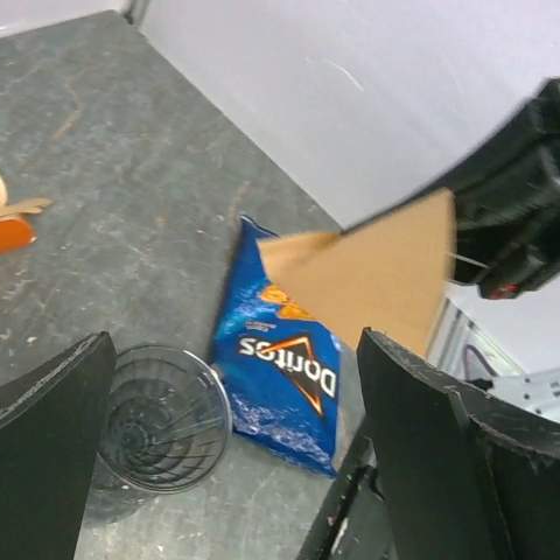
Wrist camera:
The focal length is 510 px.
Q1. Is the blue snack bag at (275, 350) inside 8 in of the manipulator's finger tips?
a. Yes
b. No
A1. b

